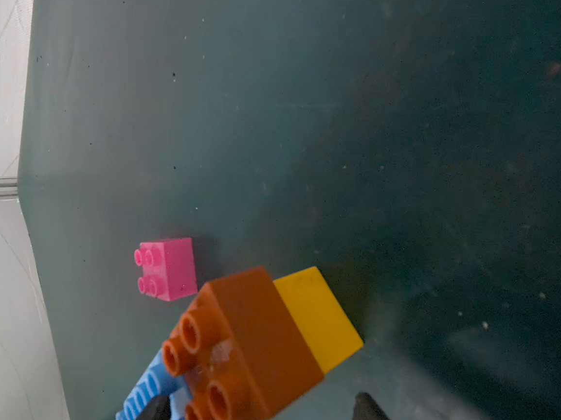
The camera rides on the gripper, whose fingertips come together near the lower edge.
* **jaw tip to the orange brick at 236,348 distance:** 29 mm
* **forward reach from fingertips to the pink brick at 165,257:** 98 mm
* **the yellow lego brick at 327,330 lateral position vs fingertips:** Right 25 mm
